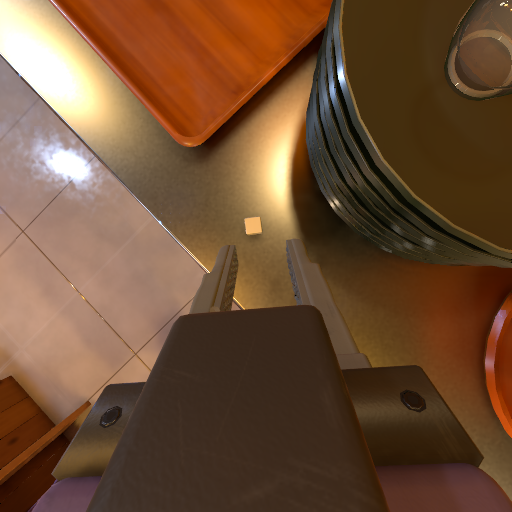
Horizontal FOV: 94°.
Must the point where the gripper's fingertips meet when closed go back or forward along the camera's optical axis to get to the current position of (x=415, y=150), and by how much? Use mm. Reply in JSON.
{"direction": "back", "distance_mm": 45}

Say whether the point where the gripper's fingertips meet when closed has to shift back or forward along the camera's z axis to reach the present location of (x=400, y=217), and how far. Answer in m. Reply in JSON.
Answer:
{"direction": "back", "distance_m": 0.023}

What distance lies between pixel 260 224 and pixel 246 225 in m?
0.014

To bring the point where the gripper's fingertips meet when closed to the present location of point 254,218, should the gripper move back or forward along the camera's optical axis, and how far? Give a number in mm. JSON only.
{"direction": "forward", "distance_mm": 63}

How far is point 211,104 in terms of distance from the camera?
0.234 metres

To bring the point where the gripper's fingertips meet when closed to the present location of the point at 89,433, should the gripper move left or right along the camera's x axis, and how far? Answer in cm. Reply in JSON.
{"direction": "left", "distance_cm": 4.1}

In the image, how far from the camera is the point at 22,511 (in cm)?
89.5

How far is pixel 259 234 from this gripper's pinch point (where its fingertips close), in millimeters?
77

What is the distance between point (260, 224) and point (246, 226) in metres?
0.014

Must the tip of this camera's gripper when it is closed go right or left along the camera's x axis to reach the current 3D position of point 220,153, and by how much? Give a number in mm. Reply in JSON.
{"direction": "left", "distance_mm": 40}

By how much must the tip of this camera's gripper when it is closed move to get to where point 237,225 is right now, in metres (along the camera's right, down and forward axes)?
(-0.023, -0.029, 0.076)

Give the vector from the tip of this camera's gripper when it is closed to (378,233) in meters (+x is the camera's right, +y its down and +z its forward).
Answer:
(0.091, -0.015, 0.018)

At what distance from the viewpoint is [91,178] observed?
1.154m

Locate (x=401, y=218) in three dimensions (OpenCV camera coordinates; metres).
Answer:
(0.088, -0.023, 0.145)

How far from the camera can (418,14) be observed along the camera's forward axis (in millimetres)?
129

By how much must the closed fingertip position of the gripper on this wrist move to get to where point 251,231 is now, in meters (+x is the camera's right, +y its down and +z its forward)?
(-0.008, -0.022, 0.063)

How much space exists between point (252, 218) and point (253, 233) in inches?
0.57

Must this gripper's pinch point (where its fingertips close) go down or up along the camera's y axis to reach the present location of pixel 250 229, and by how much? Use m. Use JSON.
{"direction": "up", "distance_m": 0.023}

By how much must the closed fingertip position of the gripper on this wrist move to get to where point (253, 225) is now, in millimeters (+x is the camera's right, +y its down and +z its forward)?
(-6, -27, 63)

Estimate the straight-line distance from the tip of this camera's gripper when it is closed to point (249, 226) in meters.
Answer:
0.070
